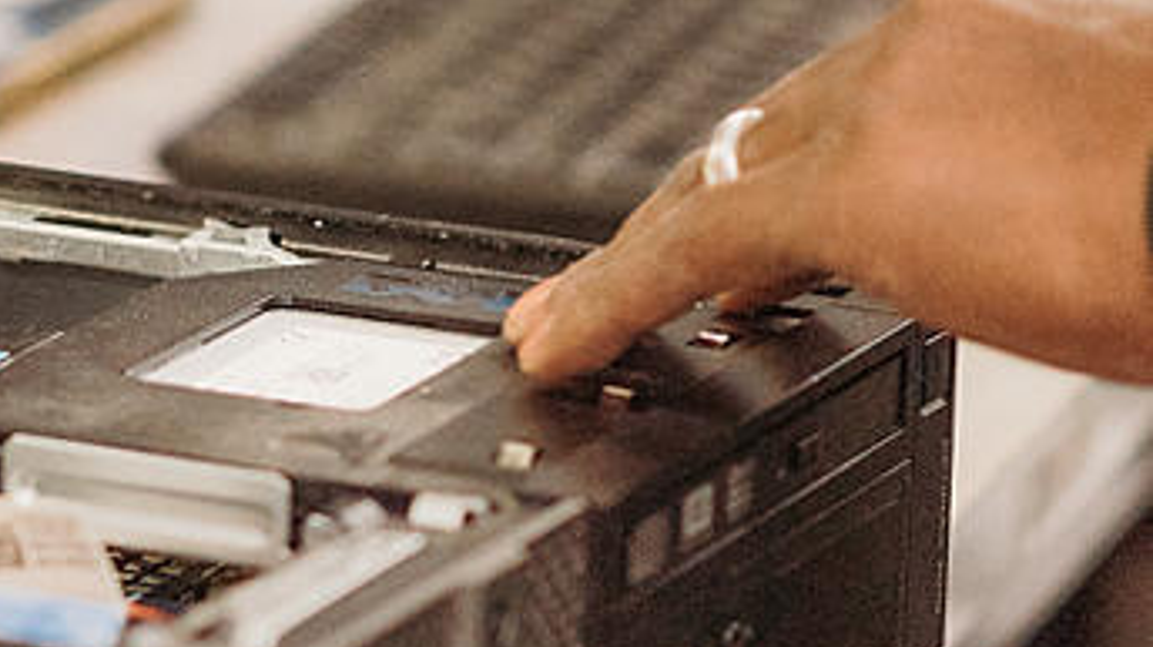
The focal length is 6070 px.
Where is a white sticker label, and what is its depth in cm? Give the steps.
Position in the image: (313, 360)
Endpoints: (135, 373), (480, 343)
Span in pixels = sqrt((480 - 135)**2 + (373 - 343)**2) = 346 px
True span ~ 6.4 cm
Depth = focal length * true span / span in pixels = 6070 * 6.4 / 346 = 112.3 cm
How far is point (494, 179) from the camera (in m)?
1.490
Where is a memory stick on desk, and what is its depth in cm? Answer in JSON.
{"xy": [21, 48], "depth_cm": 160.9}
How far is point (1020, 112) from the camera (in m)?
1.120
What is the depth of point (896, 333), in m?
1.147
